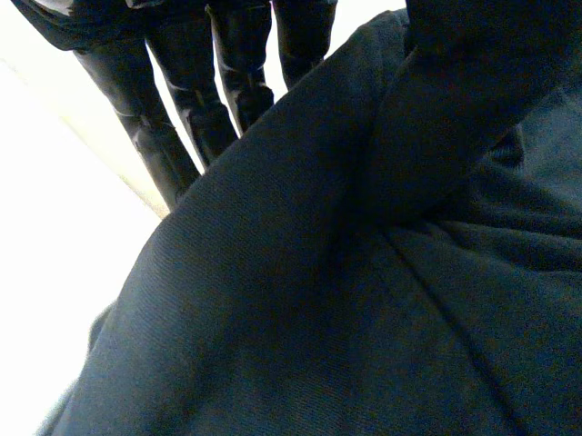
Give me the direct distance from pixel 38,52 to pixel 138,168. Use millimetres. Roughly is fine. 174 mm
How far would I have to move to get from pixel 15,29 to pixel 140,213 in a straight line? Use millimetres. Roughly is fine. 258 mm
Estimate how far from the lens pixel 15,29 is. Use millimetres. Roughly is fine. 415 mm
please estimate depth for pixel 75,175
Use millimetres. Roughly is fine. 388 mm
I want to know how far pixel 138,168 is from the camera. Use millimetres. Roughly is fine. 455 mm
Camera-to-pixel 140,213 range? Use millimetres. Roughly is fine. 430 mm
